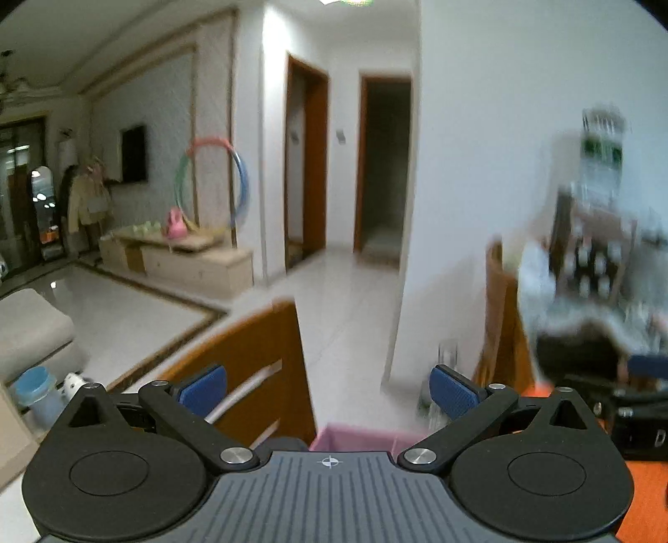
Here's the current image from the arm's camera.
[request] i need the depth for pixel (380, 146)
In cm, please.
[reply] 292.4 cm.
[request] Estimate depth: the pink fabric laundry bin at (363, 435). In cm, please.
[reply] 56.4 cm.
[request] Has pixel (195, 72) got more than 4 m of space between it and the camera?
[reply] No.
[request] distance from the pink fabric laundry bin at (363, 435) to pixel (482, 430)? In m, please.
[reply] 0.552 m.
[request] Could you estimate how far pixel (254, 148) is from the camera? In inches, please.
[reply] 79.8 in.
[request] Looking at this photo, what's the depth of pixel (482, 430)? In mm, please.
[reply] 71 mm.
